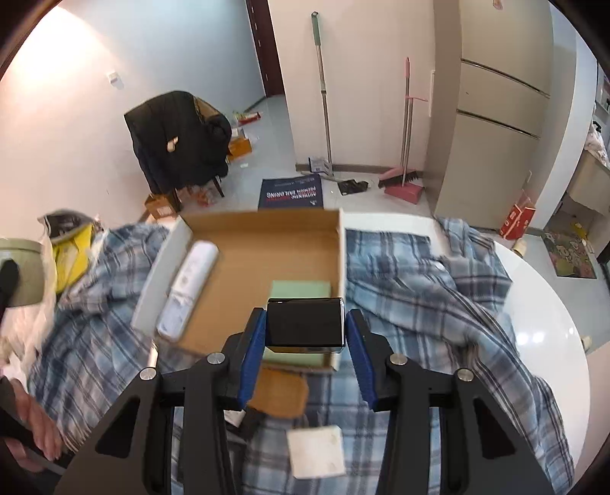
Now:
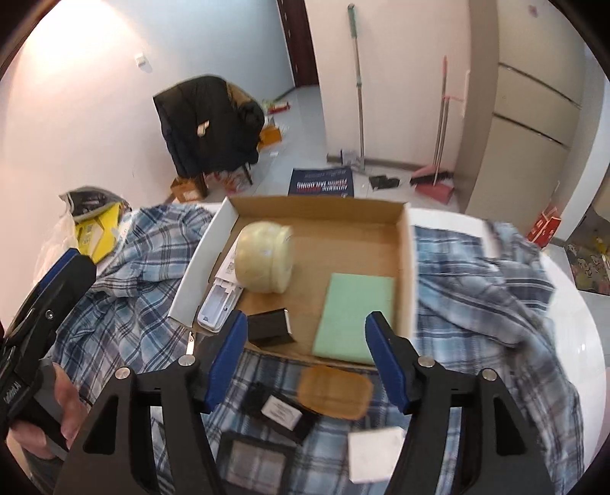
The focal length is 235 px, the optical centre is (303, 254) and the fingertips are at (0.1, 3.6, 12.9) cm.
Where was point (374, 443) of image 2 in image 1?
[313, 441]
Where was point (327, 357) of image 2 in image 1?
[270, 359]
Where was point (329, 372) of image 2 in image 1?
[270, 373]
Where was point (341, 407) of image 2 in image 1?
[282, 407]
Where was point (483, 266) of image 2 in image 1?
[427, 265]
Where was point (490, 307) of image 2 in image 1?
[433, 306]
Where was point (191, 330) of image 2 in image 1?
[154, 339]
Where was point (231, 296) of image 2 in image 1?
[185, 307]
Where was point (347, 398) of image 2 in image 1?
[287, 398]
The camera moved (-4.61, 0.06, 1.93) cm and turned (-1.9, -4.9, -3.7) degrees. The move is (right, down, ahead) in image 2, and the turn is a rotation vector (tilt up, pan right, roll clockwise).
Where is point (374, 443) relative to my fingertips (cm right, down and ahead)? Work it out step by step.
Same point in image 1: (313, 441)
Lens distortion: too large to triangulate
Depth ≈ 13.7 cm
Right of the camera ≈ 5.8 cm
Down from the camera ≈ 15.3 cm
Offset = (right, down, depth) - fingertips = (5.8, 15.3, 13.7) - (0.1, 3.6, 12.9) = (5.7, 11.7, 0.8) cm
Between the fingers? no
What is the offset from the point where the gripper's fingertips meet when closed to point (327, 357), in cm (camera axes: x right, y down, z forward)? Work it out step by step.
Same point in image 1: (270, 359)
Lens distortion: too large to triangulate
Depth ≈ 20.2 cm
Right of the camera ≈ 2.2 cm
Down from the camera ≈ 9.6 cm
Offset = (right, down, depth) - fingertips = (2.2, 9.6, 20.2) - (0.1, 3.6, 12.9) = (2.1, 6.0, 7.3) cm
Between the fingers? no
